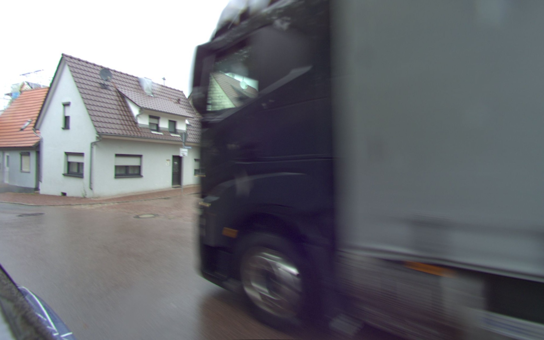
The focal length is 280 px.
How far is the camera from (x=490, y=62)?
1461mm

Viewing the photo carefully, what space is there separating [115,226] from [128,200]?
197cm

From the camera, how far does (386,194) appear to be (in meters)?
1.84

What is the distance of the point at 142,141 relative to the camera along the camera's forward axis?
1565 centimetres

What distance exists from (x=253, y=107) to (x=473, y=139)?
1884 millimetres

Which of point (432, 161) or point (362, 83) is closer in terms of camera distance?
point (432, 161)

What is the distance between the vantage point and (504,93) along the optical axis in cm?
143

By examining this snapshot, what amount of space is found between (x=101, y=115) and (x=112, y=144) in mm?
1476

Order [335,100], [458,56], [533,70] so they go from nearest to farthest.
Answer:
1. [533,70]
2. [458,56]
3. [335,100]

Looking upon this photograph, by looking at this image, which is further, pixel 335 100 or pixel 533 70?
pixel 335 100

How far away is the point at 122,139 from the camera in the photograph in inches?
574

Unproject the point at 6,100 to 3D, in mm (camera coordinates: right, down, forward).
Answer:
(-35827, -9115, 38729)

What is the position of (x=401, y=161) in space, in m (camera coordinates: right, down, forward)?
(0.85, -0.05, 1.81)

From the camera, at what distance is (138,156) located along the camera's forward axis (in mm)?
15822

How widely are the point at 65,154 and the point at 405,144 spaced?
58.1 feet

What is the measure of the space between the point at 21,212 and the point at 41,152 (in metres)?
6.99

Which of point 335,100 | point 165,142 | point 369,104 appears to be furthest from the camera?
point 165,142

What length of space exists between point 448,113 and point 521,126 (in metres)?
0.32

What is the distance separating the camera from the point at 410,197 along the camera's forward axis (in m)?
1.80

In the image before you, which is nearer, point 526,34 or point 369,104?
point 526,34

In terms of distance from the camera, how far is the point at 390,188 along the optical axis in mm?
1869

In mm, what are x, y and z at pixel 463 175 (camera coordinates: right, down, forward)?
(1067, 35, 1542)

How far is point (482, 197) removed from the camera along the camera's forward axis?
1460 mm
